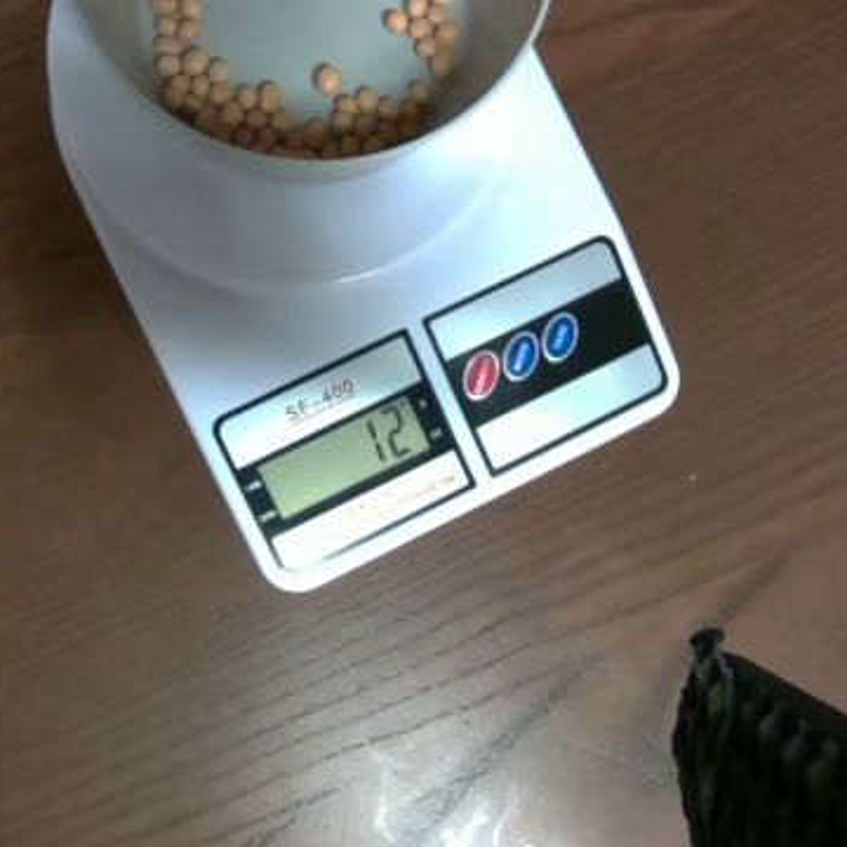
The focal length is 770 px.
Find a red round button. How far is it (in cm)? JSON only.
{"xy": [481, 372], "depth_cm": 24.4}
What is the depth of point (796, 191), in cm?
27.4
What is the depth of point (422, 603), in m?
0.258
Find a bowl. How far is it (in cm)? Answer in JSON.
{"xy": [278, 36], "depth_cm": 22.1}
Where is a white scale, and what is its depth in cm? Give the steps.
Position in the image: (398, 316)
Edge pixels: (139, 317), (563, 113)
Size in the image = sqrt((563 - 139)^2 + (317 - 113)^2) = 471 px
Physical size: about 15.0 cm
Depth = focal length * physical size / size in the image = 770 * 15.0 / 471 = 24.5 cm
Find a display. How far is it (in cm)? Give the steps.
Position in the image: (377, 443)
Edge pixels: (271, 492), (420, 421)
Size in the image = sqrt((420 - 271)^2 + (492 - 421)^2) = 165 px
Physical size: about 5.2 cm
Depth = focal length * physical size / size in the image = 770 * 5.2 / 165 = 24.3 cm
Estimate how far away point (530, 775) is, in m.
0.257
